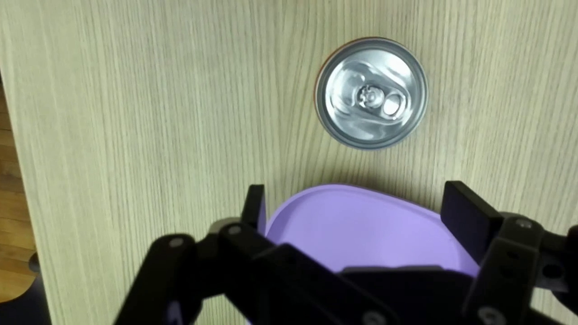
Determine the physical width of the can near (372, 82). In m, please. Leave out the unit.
0.054

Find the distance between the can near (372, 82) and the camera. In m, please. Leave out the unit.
0.160

